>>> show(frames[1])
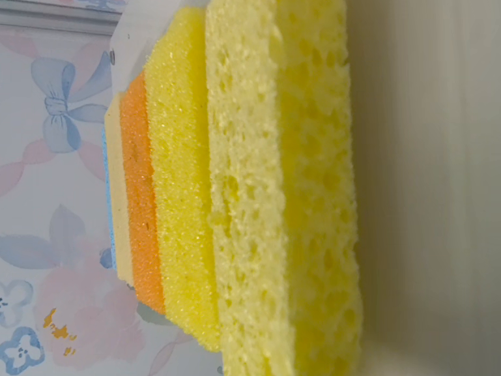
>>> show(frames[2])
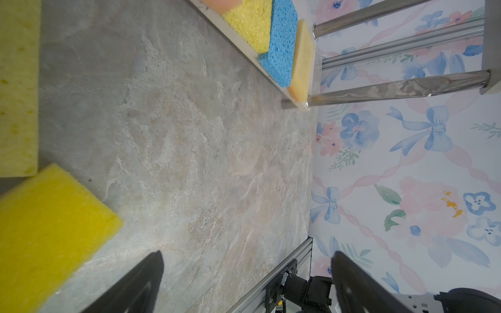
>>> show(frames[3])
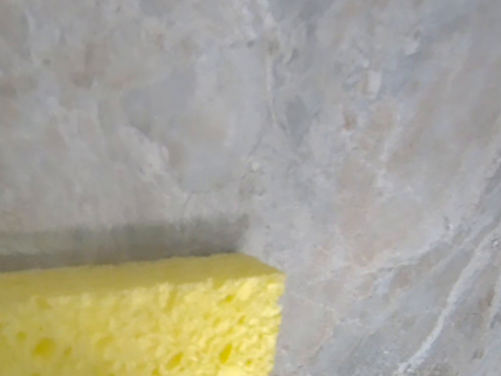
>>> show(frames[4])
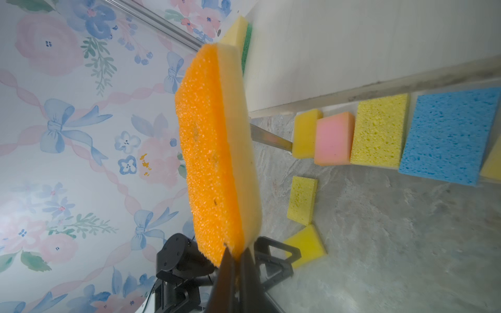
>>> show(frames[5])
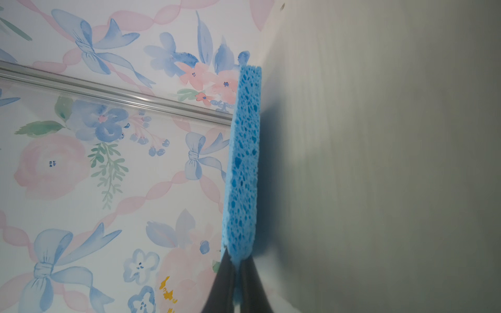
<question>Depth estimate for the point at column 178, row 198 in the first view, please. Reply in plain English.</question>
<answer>About 18.5 cm from the camera.</answer>
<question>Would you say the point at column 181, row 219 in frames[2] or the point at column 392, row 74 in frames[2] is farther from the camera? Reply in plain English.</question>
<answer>The point at column 392, row 74 in frames[2] is further.</answer>
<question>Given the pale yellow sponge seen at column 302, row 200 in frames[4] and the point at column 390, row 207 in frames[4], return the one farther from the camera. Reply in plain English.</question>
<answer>The pale yellow sponge seen at column 302, row 200 in frames[4], I'd say.</answer>
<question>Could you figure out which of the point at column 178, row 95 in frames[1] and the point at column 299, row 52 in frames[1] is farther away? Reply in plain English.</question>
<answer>the point at column 178, row 95 in frames[1]</answer>
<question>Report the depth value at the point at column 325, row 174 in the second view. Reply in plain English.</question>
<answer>76.8 cm from the camera.</answer>
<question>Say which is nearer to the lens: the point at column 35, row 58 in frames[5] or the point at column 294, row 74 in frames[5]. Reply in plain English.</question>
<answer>The nearer one is the point at column 294, row 74 in frames[5].</answer>
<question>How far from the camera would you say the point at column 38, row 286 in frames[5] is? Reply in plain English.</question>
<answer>That's 34.8 cm.</answer>
